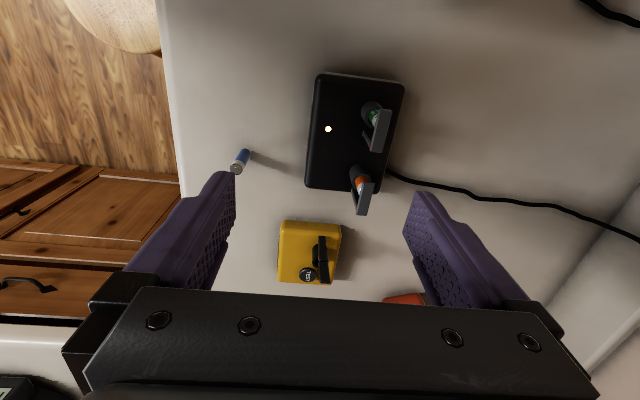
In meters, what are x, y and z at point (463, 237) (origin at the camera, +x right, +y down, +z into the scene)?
(0.058, 0.015, 0.114)

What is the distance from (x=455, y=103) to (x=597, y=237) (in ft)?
1.093

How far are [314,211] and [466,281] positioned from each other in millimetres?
308

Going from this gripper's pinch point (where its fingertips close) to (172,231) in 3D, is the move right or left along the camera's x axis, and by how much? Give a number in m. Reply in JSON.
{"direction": "left", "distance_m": 0.052}

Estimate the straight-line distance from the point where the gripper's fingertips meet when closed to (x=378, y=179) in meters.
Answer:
0.196

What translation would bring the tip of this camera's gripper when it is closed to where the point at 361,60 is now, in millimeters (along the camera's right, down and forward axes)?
(42, -152, 150)

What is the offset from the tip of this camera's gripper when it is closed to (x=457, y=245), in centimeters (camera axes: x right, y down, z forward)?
(5.1, 1.5, -4.4)

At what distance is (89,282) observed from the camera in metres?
0.687

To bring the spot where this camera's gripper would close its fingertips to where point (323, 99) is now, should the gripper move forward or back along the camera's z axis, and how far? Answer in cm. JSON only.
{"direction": "forward", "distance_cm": 13.5}

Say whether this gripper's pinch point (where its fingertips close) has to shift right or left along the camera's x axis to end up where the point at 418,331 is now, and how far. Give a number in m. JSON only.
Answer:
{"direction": "right", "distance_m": 0.019}

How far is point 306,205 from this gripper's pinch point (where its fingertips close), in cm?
23.9

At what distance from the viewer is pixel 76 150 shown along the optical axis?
128.3cm

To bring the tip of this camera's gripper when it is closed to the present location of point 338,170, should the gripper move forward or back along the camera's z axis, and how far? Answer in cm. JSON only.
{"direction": "forward", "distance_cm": 17.5}

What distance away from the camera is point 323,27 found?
11.33 inches

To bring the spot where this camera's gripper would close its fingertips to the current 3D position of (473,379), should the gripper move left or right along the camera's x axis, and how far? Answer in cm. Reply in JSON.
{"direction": "right", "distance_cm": 2.7}

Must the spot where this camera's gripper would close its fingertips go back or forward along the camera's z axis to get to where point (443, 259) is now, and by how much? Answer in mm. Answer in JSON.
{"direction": "back", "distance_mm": 39}

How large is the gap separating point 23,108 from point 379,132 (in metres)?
1.631

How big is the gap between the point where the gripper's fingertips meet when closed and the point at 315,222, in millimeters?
249

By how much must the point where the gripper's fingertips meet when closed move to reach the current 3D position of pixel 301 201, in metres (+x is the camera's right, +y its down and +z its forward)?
(-0.027, 0.000, 0.235)

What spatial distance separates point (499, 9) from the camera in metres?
0.284
